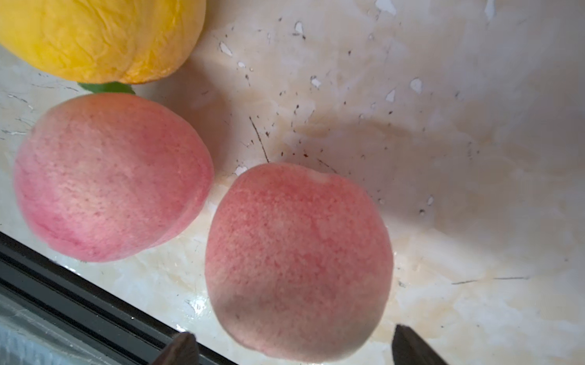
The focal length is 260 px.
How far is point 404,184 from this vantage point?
135 millimetres

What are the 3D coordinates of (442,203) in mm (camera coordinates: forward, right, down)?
(132, 76, 10)

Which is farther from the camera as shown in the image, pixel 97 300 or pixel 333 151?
pixel 97 300

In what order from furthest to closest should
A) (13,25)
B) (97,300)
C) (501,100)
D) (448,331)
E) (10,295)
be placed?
1. (10,295)
2. (97,300)
3. (448,331)
4. (501,100)
5. (13,25)

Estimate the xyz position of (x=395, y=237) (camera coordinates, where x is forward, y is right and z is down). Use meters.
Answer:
(0.142, 0.056, 0.028)

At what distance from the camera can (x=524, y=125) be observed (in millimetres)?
117

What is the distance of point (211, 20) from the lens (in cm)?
13.9

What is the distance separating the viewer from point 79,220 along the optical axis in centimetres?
9.7

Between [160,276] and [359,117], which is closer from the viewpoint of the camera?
[359,117]

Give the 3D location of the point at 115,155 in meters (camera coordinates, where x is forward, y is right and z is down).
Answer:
(0.099, -0.066, -0.009)

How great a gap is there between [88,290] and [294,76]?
0.764 ft

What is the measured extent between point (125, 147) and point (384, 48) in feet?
0.38

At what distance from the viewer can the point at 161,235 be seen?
12.0 cm

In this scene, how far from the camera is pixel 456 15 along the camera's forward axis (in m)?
0.11

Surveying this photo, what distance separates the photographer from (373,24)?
0.400 ft

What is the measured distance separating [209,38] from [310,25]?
53 millimetres

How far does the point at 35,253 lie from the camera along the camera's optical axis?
22.5 cm

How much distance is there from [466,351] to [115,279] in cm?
24.8

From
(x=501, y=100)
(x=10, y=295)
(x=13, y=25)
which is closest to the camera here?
(x=13, y=25)

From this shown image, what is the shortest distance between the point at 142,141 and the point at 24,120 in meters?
0.16

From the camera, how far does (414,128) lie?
128mm

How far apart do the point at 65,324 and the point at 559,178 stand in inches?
14.48

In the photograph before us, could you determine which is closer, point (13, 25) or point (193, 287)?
point (13, 25)
